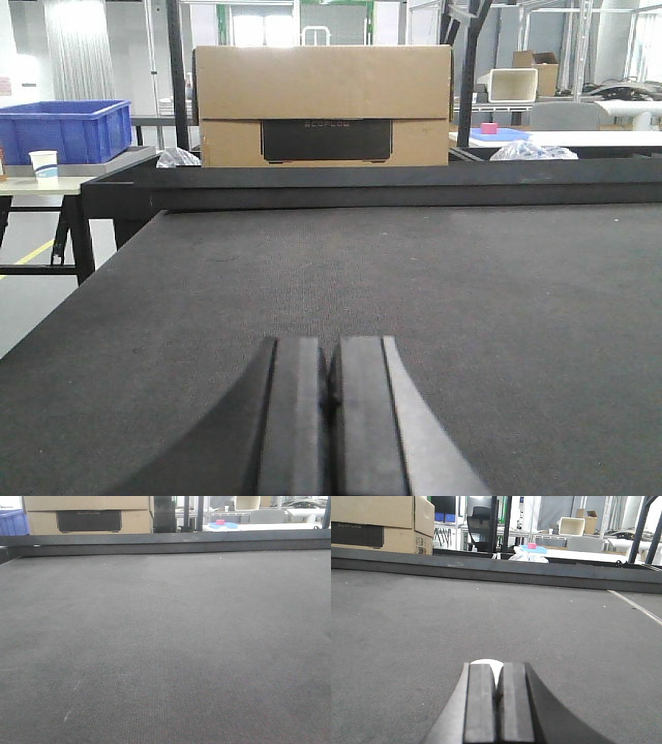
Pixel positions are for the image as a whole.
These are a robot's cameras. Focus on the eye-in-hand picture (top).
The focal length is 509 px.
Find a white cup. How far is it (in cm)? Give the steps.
Pixel: (44, 163)
Edge pixels: (43, 150), (44, 178)
Size in the image = √((44 - 43)² + (178 - 150)²) = 28 px
Actual size ≈ 6.8 cm
Distance = focal length × actual size / size in the image = 509 × 6.8 / 28 = 123.6 cm
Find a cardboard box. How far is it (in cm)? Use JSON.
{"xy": [323, 103], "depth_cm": 104.9}
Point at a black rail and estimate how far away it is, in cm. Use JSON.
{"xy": [362, 186], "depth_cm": 92.4}
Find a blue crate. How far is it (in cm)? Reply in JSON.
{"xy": [67, 129], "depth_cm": 119.5}
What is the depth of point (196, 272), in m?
0.64
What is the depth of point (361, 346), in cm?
10.2
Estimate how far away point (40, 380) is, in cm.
41.1
